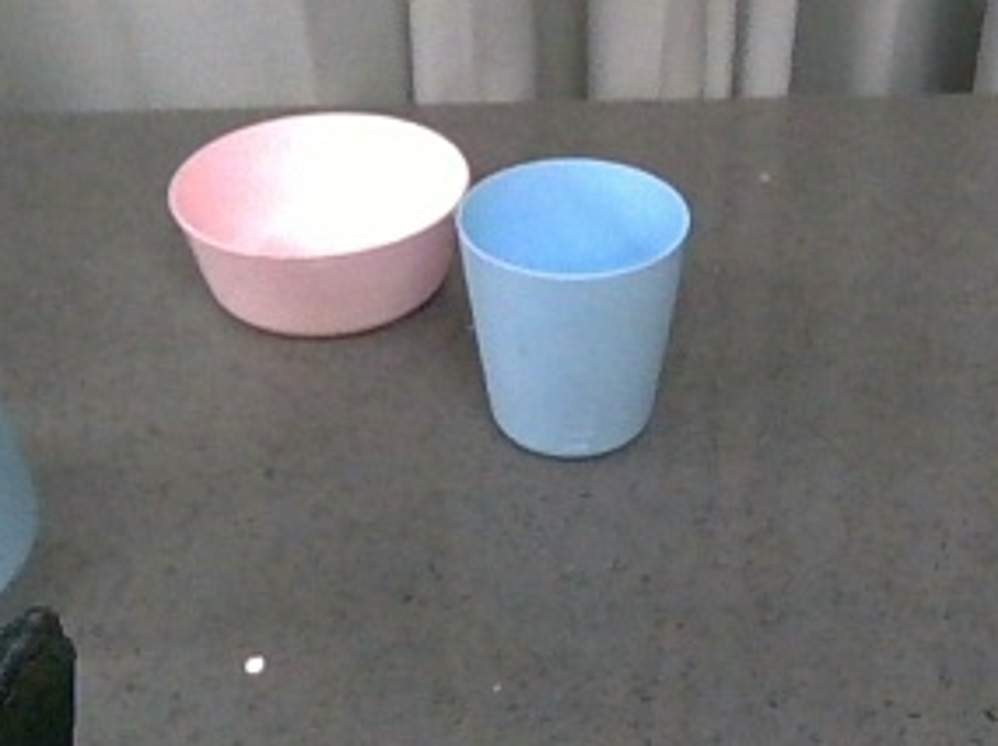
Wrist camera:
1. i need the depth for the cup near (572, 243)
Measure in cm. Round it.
Somewhere near 50 centimeters.
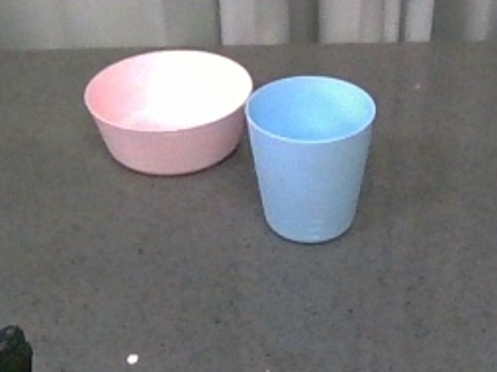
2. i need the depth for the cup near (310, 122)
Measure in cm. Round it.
Somewhere near 50 centimeters.
